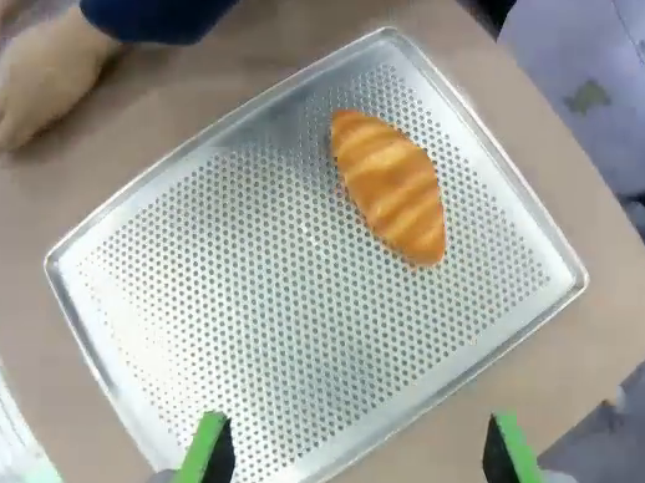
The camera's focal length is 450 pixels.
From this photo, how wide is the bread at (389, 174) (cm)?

6.6 centimetres

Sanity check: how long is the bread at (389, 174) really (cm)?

13.8 centimetres

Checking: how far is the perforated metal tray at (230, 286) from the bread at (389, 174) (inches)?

6.2 inches

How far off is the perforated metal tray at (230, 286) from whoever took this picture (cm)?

36.5 centimetres

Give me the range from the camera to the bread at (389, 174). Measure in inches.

12.7 inches

